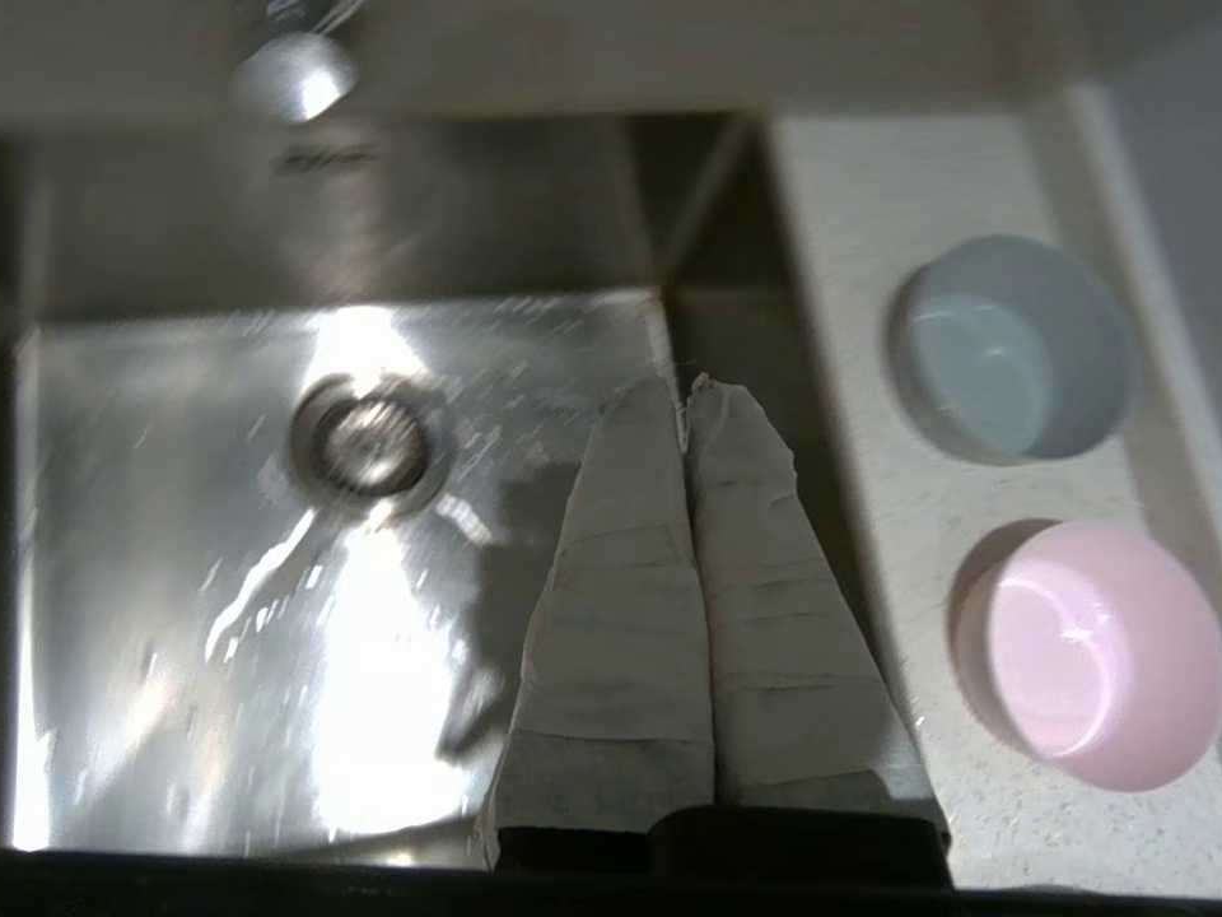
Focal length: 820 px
object width the pale pink bowl at (1102,655) (m)	0.116
direct distance the light blue-grey bowl at (1007,348)–the counter (m)	0.133
closest to lens, the sink or the pale pink bowl at (1102,655)	pale pink bowl
